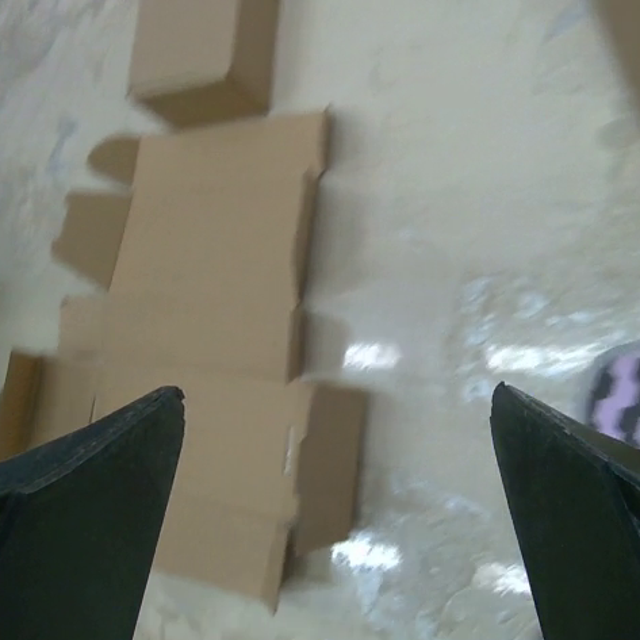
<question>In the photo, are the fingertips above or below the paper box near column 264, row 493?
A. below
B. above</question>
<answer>B.</answer>
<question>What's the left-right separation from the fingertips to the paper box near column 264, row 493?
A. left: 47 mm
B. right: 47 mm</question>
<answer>A.</answer>
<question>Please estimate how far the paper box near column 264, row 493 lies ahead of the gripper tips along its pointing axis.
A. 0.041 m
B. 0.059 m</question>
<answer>B.</answer>
